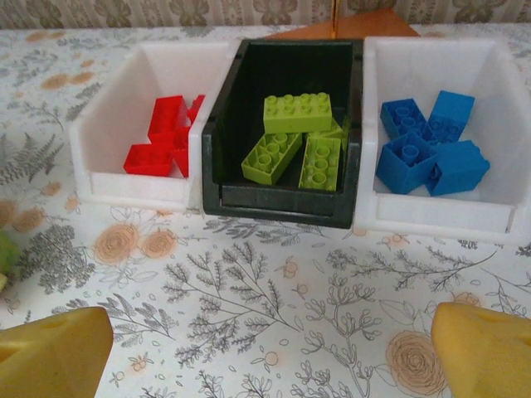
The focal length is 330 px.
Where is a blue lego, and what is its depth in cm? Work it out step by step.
Position in the image: (461, 166)
Opposite edges: (433, 170), (489, 161)
Apparent size = √((489 - 433)² + (170 - 161)²) = 57 px
True size ≈ 4.5 cm
Depth = focal length × true size / apparent size = 330 × 4.5 / 57 = 26.1 cm
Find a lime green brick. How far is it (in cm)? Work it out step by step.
Position in the image: (266, 162)
Opposite edges: (256, 144), (287, 165)
Apparent size = √((287 - 256)² + (165 - 144)²) = 37 px
True size ≈ 3.7 cm
Depth = focal length × true size / apparent size = 330 × 3.7 / 37 = 33.0 cm
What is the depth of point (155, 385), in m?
0.22
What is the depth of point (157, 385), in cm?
22.2
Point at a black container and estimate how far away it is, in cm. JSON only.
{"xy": [279, 68], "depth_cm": 32.9}
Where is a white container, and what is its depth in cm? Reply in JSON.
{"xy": [402, 68], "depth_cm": 31.2}
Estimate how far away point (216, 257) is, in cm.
27.5
